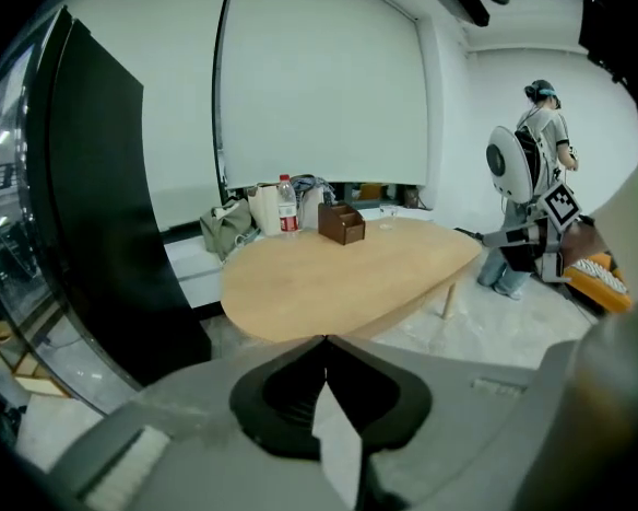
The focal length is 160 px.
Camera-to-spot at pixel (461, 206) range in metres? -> 1.335 m
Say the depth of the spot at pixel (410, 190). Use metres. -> 1.434 m
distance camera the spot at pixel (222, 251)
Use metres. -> 0.658 m
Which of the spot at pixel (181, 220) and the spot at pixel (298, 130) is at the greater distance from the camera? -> The spot at pixel (298, 130)
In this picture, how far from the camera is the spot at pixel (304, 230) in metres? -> 0.673 m
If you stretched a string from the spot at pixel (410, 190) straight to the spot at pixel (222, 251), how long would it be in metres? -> 1.646 m
